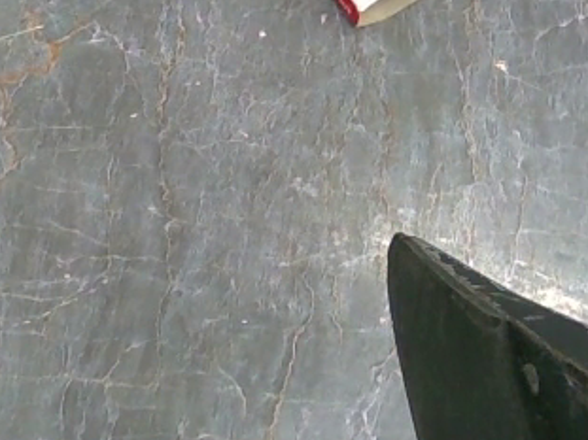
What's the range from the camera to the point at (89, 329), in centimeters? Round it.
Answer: 27
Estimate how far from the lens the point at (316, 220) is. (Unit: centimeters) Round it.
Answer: 29
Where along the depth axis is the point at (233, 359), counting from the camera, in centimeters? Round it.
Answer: 27
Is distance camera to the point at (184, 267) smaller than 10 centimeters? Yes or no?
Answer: no
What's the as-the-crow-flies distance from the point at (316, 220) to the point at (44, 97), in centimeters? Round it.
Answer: 12
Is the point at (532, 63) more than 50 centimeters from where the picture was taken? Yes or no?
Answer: no
